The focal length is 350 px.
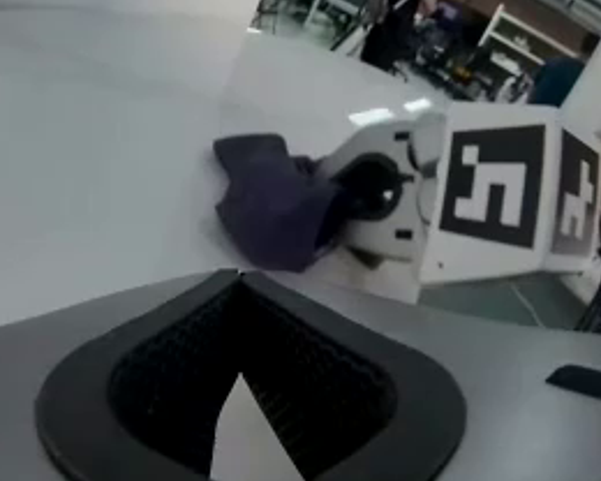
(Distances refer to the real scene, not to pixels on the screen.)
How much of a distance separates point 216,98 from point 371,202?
23.3 centimetres

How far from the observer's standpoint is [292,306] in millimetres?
98

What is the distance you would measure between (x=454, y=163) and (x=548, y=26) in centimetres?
620.7

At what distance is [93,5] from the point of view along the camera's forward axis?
1.244ft

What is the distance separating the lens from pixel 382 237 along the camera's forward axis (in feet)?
0.792

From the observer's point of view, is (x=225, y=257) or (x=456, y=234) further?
(x=225, y=257)

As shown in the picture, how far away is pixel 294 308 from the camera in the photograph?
0.097 meters

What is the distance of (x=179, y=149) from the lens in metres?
0.292

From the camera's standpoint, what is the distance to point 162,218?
0.788ft

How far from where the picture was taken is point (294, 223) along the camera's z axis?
0.788 feet

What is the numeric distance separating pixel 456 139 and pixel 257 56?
1.520 feet

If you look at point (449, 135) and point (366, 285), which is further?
point (366, 285)

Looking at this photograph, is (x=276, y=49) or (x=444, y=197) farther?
(x=276, y=49)

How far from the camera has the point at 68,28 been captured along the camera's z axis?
32.4 cm

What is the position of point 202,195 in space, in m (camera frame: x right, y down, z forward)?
(-0.077, -0.033, 0.272)

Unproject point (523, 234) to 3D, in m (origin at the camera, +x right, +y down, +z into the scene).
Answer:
(0.091, 0.003, 0.142)

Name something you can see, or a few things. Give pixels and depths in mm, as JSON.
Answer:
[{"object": "cloth", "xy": [269, 195], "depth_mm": 245}]

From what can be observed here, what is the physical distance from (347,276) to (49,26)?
447 millimetres
